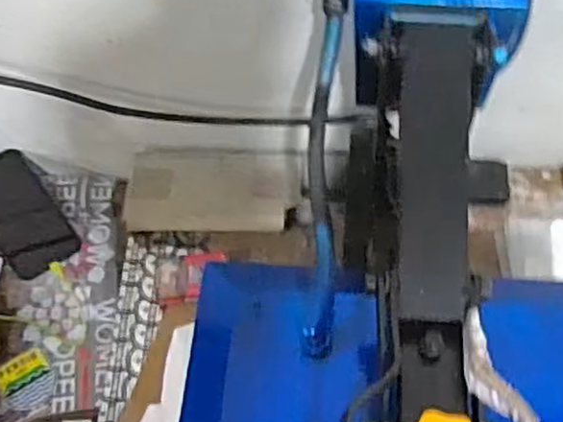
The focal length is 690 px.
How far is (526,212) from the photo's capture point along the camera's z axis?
2.672 feet

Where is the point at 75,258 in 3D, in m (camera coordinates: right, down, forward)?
(-0.248, 0.060, 0.875)

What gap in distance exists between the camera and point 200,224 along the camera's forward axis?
2.701 feet

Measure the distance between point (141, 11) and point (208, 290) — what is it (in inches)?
11.42

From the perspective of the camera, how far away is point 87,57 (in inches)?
29.59

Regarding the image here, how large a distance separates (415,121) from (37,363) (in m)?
0.547

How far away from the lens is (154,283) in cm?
78.7

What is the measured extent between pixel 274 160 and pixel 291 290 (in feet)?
1.004

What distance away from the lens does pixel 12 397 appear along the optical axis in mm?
793

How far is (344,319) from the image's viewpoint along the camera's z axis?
55.5 cm

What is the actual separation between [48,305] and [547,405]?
59.7 cm

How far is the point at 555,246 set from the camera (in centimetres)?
79.2

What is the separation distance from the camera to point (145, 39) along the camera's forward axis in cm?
72.8

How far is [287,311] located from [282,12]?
294mm

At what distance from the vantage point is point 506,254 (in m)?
0.790

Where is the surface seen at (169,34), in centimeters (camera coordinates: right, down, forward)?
(-10.8, -17.3, 72.1)

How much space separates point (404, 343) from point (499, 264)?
360mm

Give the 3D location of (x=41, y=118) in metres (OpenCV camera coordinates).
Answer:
(-0.287, -0.110, 0.894)
